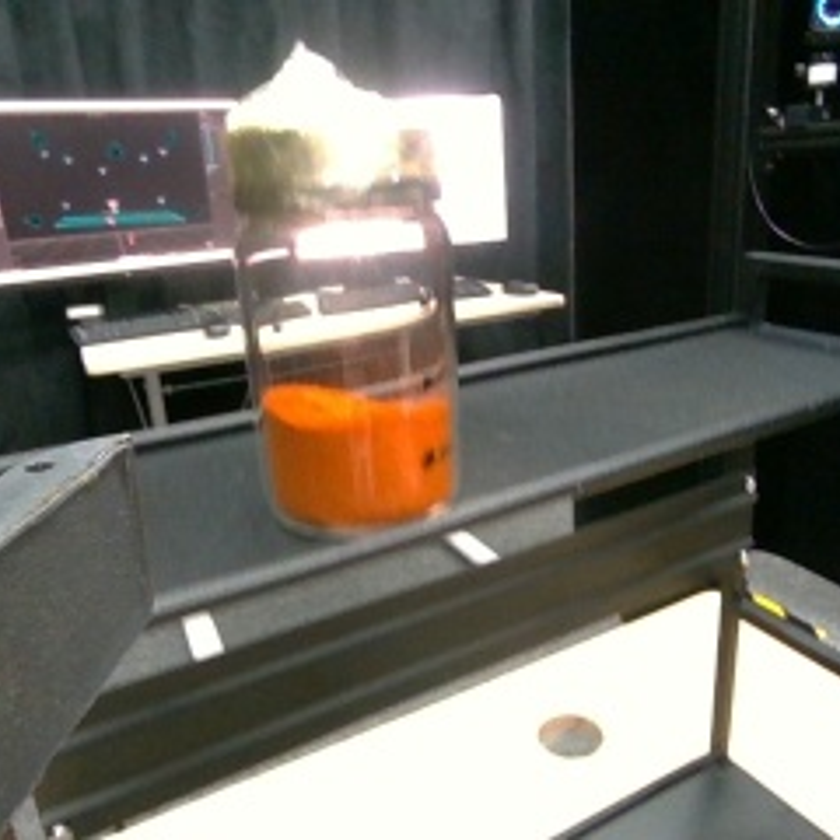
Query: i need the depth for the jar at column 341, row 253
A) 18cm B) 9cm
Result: A
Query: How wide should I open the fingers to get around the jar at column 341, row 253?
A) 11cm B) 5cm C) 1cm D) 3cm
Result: B
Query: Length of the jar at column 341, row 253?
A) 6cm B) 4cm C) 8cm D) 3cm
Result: C
